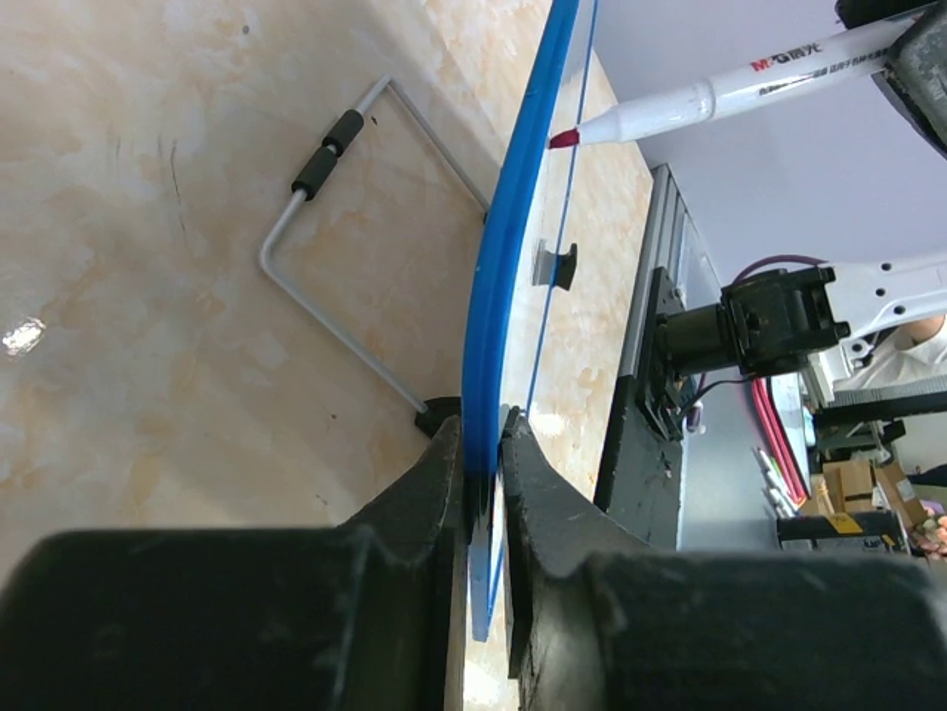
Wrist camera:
(1) What is the distance that the fingertips are from the marker at pixel <810, 67>?
a: 0.041 m b: 0.180 m c: 0.110 m d: 0.067 m
Solution: c
